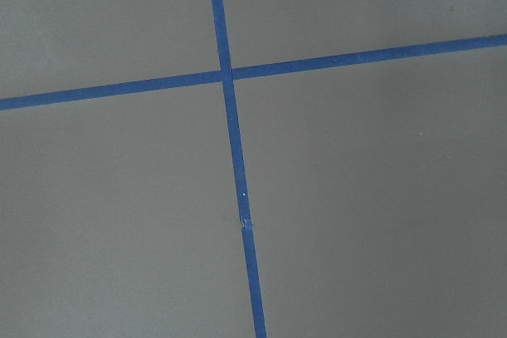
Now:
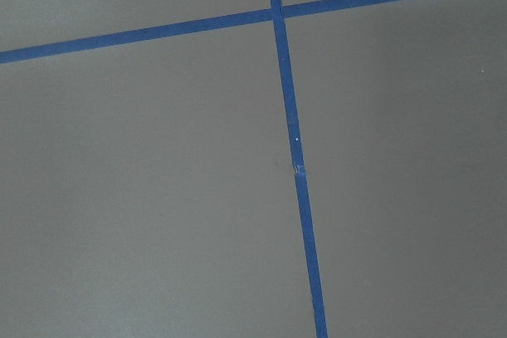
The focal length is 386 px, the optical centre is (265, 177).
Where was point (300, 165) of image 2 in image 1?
[247, 219]
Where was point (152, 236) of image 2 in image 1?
[102, 286]
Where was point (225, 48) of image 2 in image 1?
[176, 107]
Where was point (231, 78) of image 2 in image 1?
[181, 135]
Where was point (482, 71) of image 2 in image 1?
[420, 133]
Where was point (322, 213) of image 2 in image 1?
[268, 265]
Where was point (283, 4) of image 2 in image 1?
[232, 67]
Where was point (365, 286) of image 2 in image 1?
[309, 337]
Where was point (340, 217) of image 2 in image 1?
[285, 271]
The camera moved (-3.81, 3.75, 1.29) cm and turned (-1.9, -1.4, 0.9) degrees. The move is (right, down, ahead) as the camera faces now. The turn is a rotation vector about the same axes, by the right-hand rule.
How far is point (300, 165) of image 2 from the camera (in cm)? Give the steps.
Same point in image 1: (247, 219)
Lens distortion: small
Without the rotation = (247, 219) rotated by (1.9, 1.4, -0.9) degrees = (257, 206)
Parallax in x = 257 - 300 = -43 px
Pixels from centre = 257 - 265 = -8 px
Depth = (focal length × move right - pixels from centre × move ahead) / parallax = (386 × (-3.81) - (-8) × 1.29) / (-43) = (-1470.66 - (-10.32)) / (-43) = -1460.34 / (-43) = 34.0 cm
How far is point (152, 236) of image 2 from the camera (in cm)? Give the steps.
Same point in image 1: (102, 286)
Lens distortion: small
Without the rotation = (102, 286) rotated by (1.9, 1.4, -0.9) degrees = (116, 274)
Parallax in y = 274 - 236 = 38 px
Pixels from centre = 274 - 177 = 97 px
Depth = (focal length × move down - pixels from centre × move ahead) / parallax = (386 × 3.75 - 97 × 1.29) / 38 = (1447.5 - 125.13) / 38 = 1322.37 / 38 = 34.8 cm
